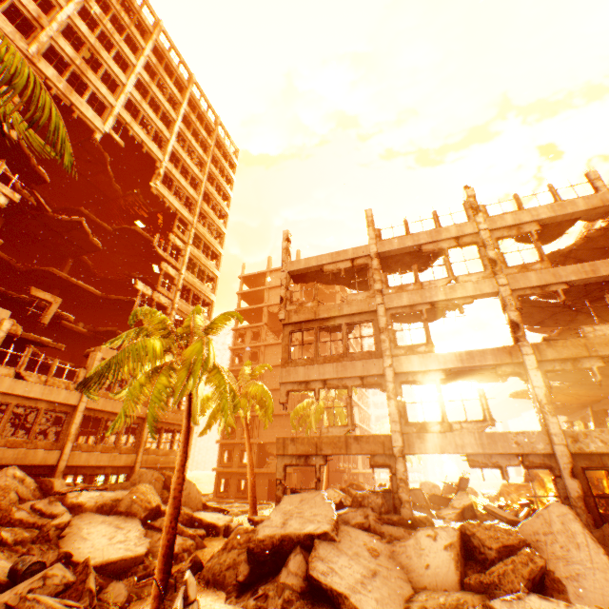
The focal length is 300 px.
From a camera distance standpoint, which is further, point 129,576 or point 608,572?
point 129,576

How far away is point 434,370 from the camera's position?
12172mm

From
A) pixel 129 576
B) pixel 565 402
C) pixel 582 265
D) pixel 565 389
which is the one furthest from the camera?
pixel 565 402

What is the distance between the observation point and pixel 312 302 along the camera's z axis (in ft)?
51.5

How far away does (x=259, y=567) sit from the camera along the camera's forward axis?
8383 millimetres

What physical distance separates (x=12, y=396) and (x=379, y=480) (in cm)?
6896

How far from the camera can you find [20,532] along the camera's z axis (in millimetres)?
9828

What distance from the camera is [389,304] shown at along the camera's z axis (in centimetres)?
1401

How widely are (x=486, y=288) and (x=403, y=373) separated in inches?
197

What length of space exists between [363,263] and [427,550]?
11498 mm

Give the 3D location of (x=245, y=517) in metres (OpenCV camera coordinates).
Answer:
(-3.91, 14.20, 20.33)

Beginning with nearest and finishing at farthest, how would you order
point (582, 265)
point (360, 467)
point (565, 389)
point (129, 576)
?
point (129, 576), point (582, 265), point (565, 389), point (360, 467)

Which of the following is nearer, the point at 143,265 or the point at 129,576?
the point at 129,576

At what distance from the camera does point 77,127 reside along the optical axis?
24875 millimetres

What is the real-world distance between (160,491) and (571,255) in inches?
963

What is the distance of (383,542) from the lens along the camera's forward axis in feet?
29.3

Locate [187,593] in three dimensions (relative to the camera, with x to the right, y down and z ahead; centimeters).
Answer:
(-215, 532, 561)

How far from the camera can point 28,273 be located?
2234 cm

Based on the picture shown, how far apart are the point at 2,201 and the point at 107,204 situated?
528 inches

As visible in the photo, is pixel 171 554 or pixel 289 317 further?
pixel 289 317

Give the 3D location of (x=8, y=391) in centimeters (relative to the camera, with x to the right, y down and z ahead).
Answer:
(-1410, 414, 1448)

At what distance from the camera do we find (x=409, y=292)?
1394 cm

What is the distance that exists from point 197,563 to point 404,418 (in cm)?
885
